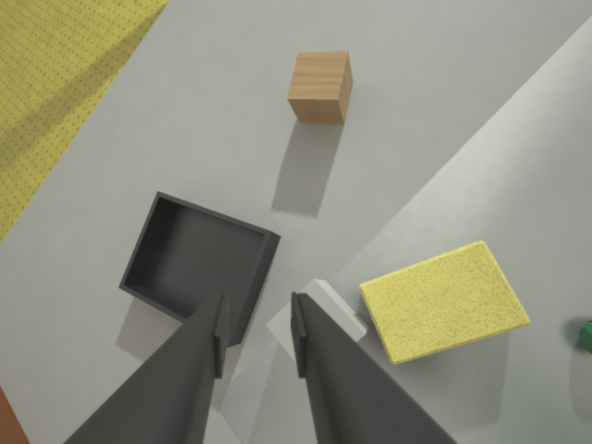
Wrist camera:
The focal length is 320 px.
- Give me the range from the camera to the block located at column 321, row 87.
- 27.6 cm.
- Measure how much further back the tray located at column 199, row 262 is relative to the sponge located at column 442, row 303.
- 8.8 cm.
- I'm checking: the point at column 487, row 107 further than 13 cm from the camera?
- Yes.
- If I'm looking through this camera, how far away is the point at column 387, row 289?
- 24.1 cm.
